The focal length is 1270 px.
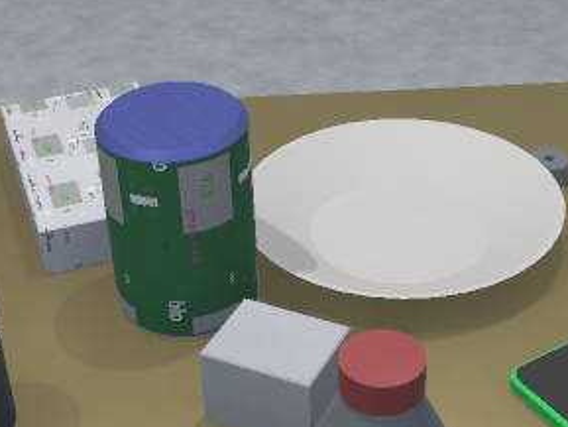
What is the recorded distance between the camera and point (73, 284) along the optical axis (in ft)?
2.23

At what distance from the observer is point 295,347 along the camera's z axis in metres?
0.56

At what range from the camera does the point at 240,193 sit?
0.61 m

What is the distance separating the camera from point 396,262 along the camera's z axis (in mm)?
679

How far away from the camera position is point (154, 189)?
587mm
